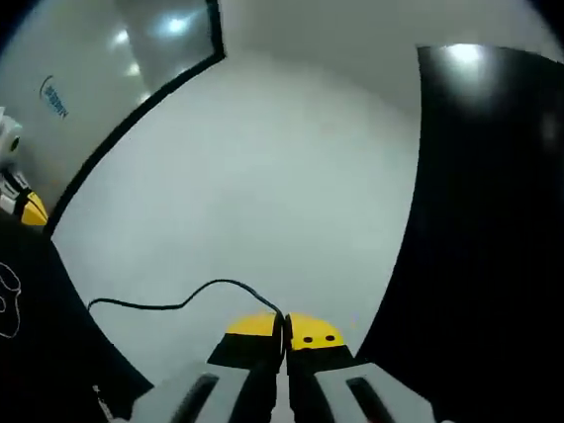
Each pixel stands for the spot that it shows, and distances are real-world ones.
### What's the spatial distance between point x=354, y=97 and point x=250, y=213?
Roughly 91.3 centimetres

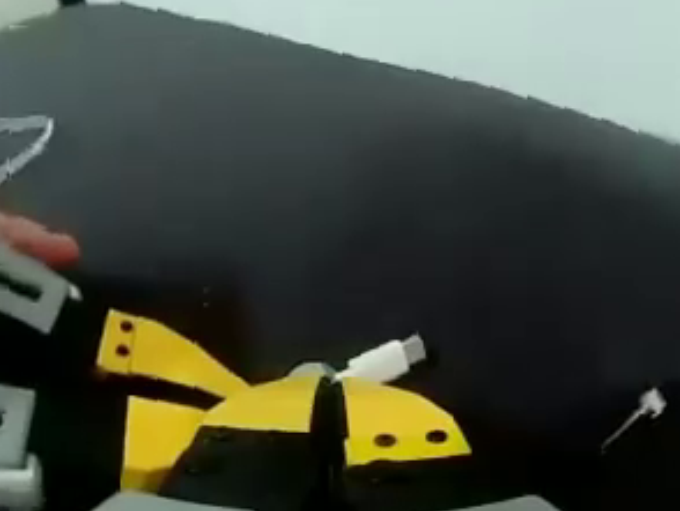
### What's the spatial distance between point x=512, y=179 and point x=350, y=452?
Roughly 17.3 centimetres

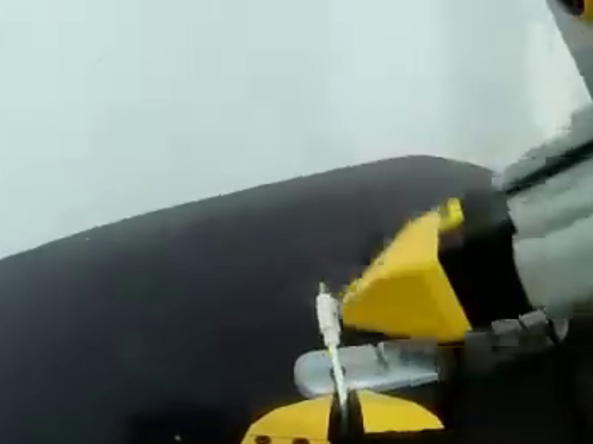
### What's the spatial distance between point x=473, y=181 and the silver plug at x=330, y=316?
Roughly 29.9 centimetres

